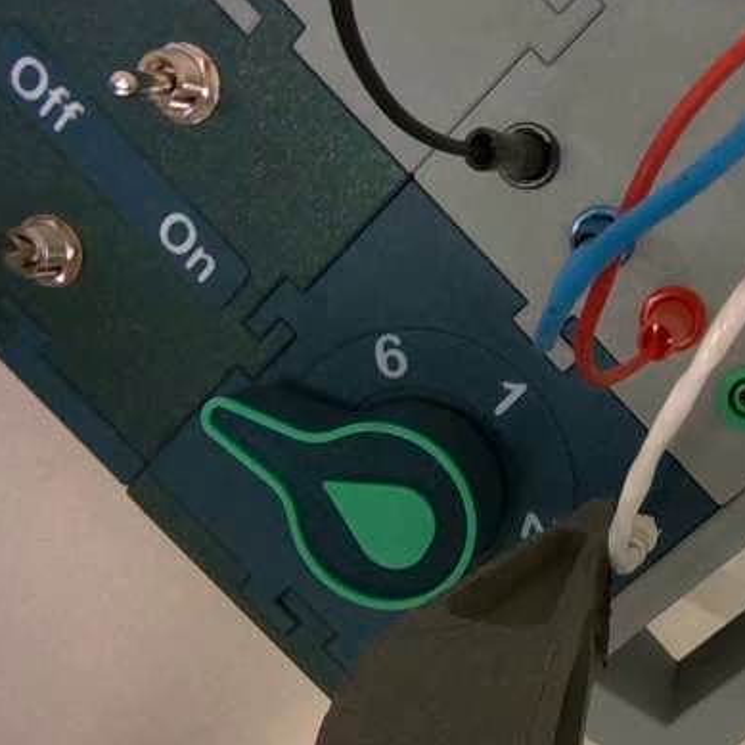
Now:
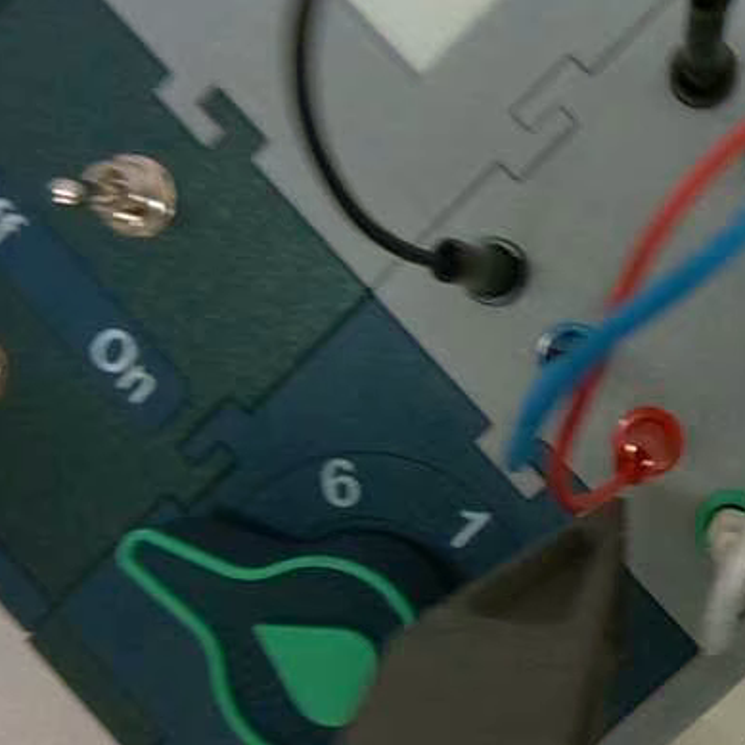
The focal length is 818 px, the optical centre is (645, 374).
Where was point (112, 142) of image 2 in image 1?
[157, 29]
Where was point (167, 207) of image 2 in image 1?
[213, 94]
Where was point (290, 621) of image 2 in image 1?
[353, 478]
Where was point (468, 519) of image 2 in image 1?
[507, 390]
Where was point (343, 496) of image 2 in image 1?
[394, 368]
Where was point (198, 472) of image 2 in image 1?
[262, 345]
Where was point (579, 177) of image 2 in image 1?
[607, 60]
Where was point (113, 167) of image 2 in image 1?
[163, 57]
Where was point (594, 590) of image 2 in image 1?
on the gripper
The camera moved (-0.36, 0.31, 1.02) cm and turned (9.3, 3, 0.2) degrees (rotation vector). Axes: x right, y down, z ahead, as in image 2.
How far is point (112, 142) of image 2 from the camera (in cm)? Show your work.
Same point in image 1: (157, 29)
Lens distortion: small
Without the rotation = (157, 29) rotated by (-9.3, -3, -0.2) degrees = (124, 170)
Shift in y = 170 - 142 = 28 px
Pixels from centre = 170 - 374 = -204 px
Depth = (focal length * move down - pixels from centre * move ahead) / shift = (818 * 0.31 - (-204) * 1.02) / 28 = (253.58 - (-208.08)) / 28 = 461.66 / 28 = 16.5 cm
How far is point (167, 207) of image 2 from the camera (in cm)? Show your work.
Same point in image 1: (213, 94)
Lens distortion: small
Without the rotation = (213, 94) rotated by (-9.3, -3, -0.2) degrees = (175, 231)
Shift in y = 231 - 207 = 24 px
Pixels from centre = 231 - 374 = -143 px
Depth = (focal length * move down - pixels from centre * move ahead) / shift = (818 * 0.31 - (-143) * 1.02) / 24 = (253.58 - (-145.86)) / 24 = 399.44 / 24 = 16.6 cm
